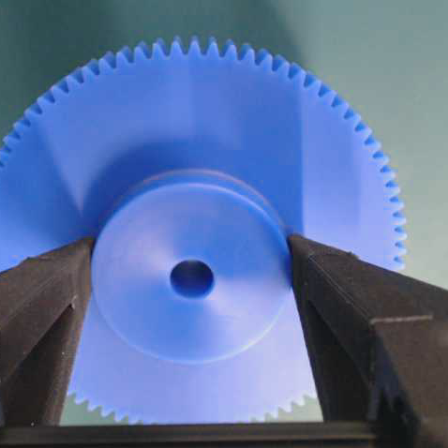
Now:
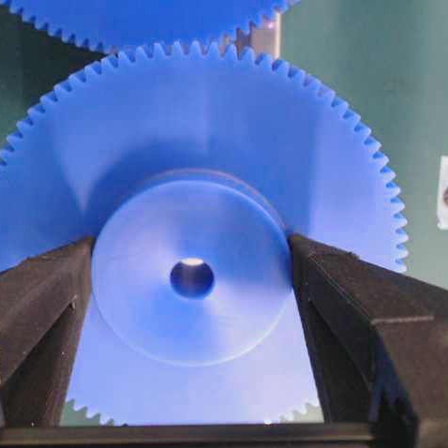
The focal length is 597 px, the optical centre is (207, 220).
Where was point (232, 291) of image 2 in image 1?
moved
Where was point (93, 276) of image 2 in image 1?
moved
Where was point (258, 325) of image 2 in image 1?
moved
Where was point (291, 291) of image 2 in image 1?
moved
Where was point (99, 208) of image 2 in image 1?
moved
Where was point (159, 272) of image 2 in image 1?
moved
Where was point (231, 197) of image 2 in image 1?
moved
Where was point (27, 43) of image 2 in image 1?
out of view
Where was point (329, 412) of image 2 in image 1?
on the gripper
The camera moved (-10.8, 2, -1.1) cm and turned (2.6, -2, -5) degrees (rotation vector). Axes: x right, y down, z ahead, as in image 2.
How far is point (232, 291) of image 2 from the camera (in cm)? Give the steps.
Match in image 1: it moved, so can't triangulate
Estimated depth ≈ 15.7 cm
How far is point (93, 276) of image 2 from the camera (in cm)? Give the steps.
Match in image 1: it moved, so can't triangulate
Estimated depth ≈ 15.5 cm
